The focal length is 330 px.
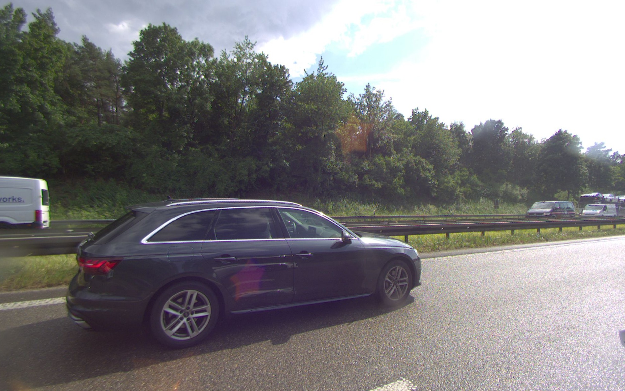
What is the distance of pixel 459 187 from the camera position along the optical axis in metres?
52.1

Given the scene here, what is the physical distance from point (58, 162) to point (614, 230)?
3894cm

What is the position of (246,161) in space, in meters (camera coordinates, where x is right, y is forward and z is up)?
(-6.89, 34.34, 3.38)

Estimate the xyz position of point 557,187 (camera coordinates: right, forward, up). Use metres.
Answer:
(48.30, 64.54, 1.46)

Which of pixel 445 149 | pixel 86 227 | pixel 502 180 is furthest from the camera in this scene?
pixel 502 180

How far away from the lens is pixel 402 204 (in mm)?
44308

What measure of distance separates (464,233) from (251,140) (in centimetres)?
2896

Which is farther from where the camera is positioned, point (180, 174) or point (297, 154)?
point (297, 154)

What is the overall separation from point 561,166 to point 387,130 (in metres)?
40.0

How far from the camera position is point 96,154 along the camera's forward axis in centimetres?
3116

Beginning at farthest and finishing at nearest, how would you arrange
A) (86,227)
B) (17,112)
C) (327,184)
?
(327,184)
(17,112)
(86,227)

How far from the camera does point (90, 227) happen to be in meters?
3.05

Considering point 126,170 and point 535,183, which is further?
point 535,183

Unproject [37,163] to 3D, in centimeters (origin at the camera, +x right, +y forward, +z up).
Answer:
(-2213, 2682, 248)

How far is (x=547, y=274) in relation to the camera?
6699mm

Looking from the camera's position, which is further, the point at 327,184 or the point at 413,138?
the point at 413,138

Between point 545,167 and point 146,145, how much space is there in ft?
223

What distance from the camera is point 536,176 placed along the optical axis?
218 ft

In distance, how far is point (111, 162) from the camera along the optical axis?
35.3 meters

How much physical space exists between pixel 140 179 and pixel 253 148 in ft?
39.3

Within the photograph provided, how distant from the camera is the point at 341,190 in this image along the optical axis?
41741 millimetres

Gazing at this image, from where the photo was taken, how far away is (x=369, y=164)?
145ft

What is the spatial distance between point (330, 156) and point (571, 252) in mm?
34195
